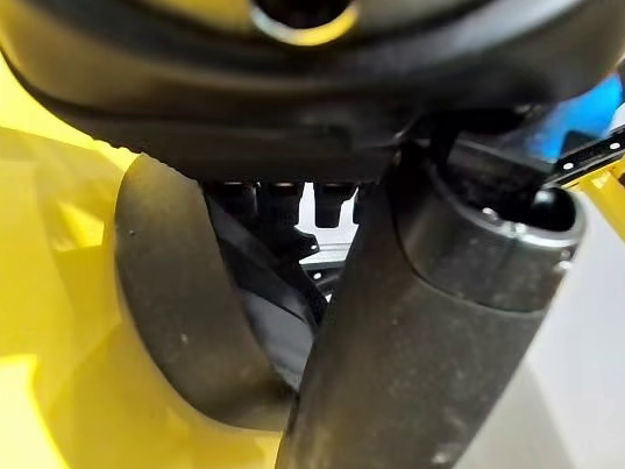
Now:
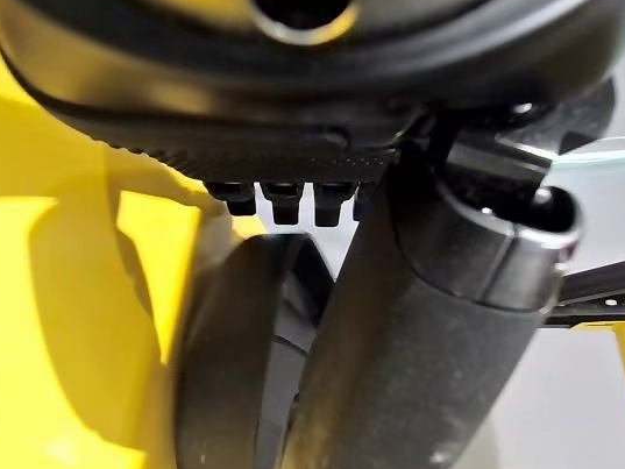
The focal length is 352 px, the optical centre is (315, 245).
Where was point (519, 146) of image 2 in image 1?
moved
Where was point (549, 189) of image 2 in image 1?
on the gripper
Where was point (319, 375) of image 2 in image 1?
on the gripper
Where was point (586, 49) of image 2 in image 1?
on the gripper
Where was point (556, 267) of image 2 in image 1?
on the gripper
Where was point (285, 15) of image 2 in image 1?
on the gripper
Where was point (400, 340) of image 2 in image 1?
on the gripper
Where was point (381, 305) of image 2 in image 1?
on the gripper
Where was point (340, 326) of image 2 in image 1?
on the gripper
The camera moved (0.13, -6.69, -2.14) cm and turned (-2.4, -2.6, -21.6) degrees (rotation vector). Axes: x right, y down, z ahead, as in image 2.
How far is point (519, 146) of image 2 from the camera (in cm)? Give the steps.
In image 1: it moved, so can't triangulate
Estimated depth ~ 5.2 cm
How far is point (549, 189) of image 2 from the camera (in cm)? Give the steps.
In image 1: it moves with the camera, so can't triangulate
Estimated depth ~ 5.4 cm
